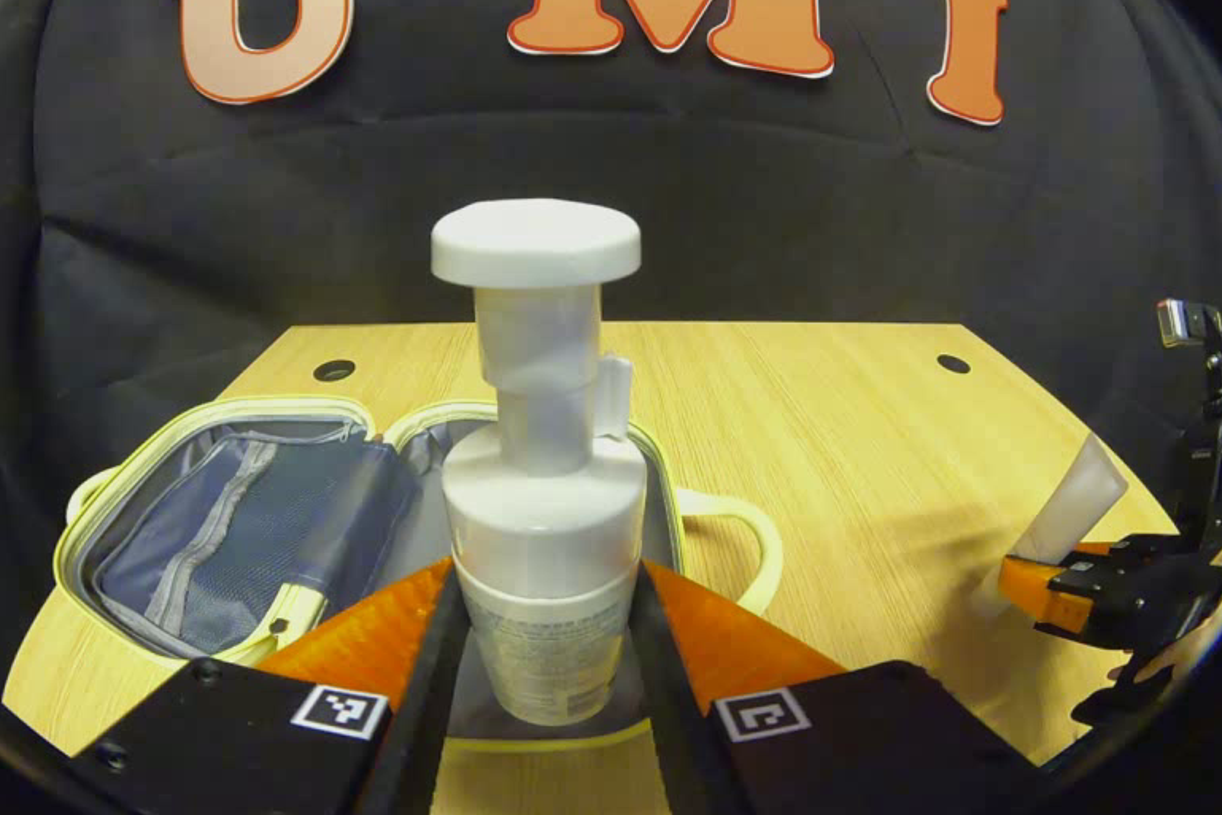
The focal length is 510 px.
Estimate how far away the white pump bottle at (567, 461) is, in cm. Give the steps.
True size ≈ 4.4 cm
Endpoints: (444, 465), (644, 459)
Size in the image = √((644 − 444)² + (465 − 459)²) = 200 px
Depth = focal length × true size ÷ size in the image = 510 × 4.4 ÷ 200 = 11.2 cm
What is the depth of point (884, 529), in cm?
36.3
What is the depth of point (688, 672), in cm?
8.1
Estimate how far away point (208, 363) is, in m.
0.736
